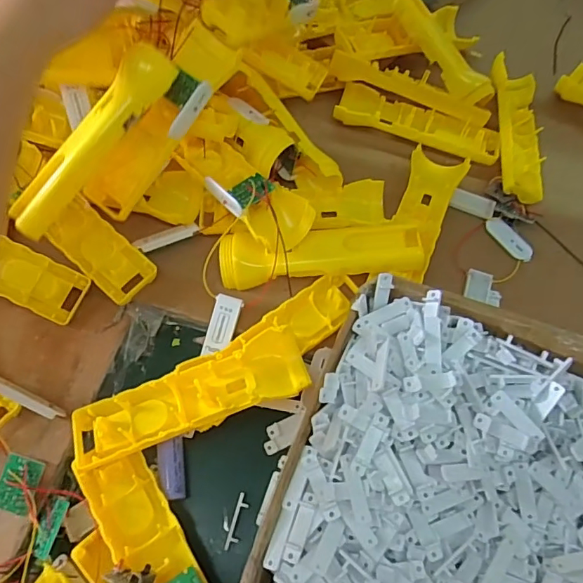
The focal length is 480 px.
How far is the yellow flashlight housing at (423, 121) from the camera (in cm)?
46.9
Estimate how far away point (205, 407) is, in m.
0.322
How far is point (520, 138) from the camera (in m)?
0.454
